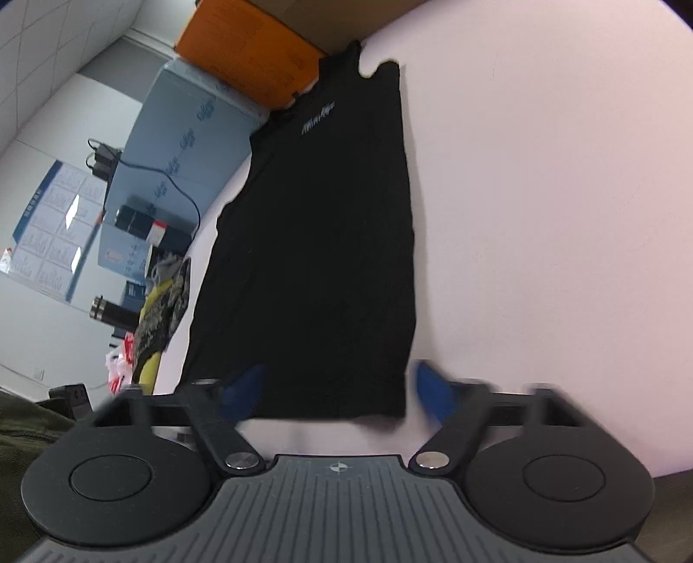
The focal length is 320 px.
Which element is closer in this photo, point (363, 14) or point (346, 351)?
point (346, 351)

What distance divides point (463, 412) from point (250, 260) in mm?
343

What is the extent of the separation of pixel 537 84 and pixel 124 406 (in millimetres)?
280

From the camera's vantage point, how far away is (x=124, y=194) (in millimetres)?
716

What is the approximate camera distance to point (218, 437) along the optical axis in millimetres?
65

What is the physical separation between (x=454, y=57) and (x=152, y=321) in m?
0.79

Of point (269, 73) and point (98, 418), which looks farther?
point (269, 73)

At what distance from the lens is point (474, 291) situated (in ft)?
0.51

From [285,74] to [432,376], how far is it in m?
0.66

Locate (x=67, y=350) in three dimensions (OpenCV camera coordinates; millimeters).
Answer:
(-2174, 486, 1884)

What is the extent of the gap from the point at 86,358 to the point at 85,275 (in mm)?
699

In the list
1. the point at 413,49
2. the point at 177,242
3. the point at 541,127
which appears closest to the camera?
the point at 541,127

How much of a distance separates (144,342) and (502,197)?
790mm

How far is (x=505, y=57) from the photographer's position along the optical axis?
19.3 centimetres

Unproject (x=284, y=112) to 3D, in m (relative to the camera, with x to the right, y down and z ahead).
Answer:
(-0.107, -0.350, 0.567)

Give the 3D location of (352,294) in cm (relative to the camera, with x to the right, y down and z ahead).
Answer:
(0.9, 0.3, 22.2)

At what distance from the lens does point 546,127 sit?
0.15 m

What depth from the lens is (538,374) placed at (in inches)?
4.55

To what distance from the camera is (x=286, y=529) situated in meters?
0.04

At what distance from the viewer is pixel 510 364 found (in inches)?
5.02

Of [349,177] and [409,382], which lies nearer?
[409,382]

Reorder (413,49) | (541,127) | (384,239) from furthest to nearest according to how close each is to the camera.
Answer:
(413,49) > (384,239) > (541,127)

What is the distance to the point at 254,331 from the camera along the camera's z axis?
1.014 ft
